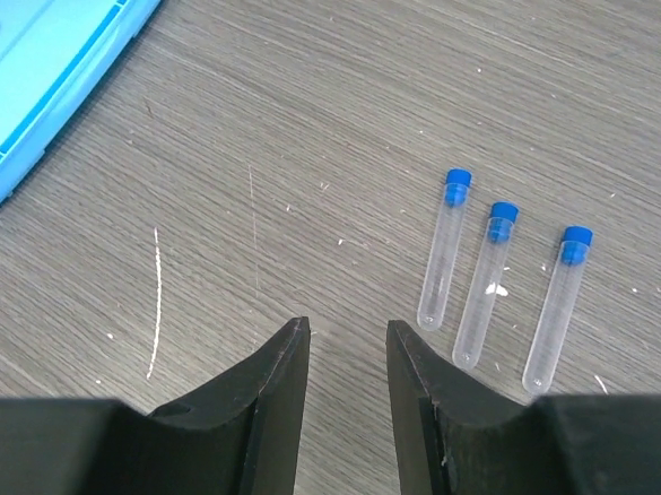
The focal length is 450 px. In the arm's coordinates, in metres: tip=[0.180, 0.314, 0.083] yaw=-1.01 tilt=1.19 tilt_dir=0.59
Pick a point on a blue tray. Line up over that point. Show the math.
Blue tray: at (59, 45)
Going straight down, the gripper lands at: (359, 357)
Error right in the picture ≈ -0.179 m
Error up in the picture ≈ 0.187 m
Picture right, in the arm's axes = (cos(yaw), sin(yaw)) = (cos(-1.01), sin(-1.01)) = (0.532, -0.847)
Picture up, in the arm's axes = (-sin(yaw), cos(yaw)) = (0.847, 0.532)
Move = error right × picture right + error up × picture up = -0.179 × (0.532, -0.847) + 0.187 × (0.847, 0.532) = (0.063, 0.251) m
Goal = tip + move = (0.180, 0.314) + (0.063, 0.251) = (0.243, 0.565) m
Length of the move = √(0.063² + 0.251²) = 0.259 m
Lined up before the move (within 0.02 m)? 0.259 ≥ 0.02, so no
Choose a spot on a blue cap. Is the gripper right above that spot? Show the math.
Blue cap: at (458, 181)
Going straight down, the gripper lands at: (359, 357)
Error right in the picture ≈ 0.052 m
Error up in the picture ≈ 0.087 m
Picture right, in the arm's axes = (cos(yaw), sin(yaw)) = (cos(-1.01), sin(-1.01)) = (0.532, -0.847)
Picture up, in the arm's axes = (-sin(yaw), cos(yaw)) = (0.847, 0.532)
Move = error right × picture right + error up × picture up = 0.052 × (0.532, -0.847) + 0.087 × (0.847, 0.532) = (0.101, 0.002) m
Goal = tip + move = (0.180, 0.314) + (0.101, 0.002) = (0.281, 0.316) m
Length of the move = √(0.101² + 0.002²) = 0.101 m
Lined up (within 0.02 m)? 0.101 ≥ 0.02, so no
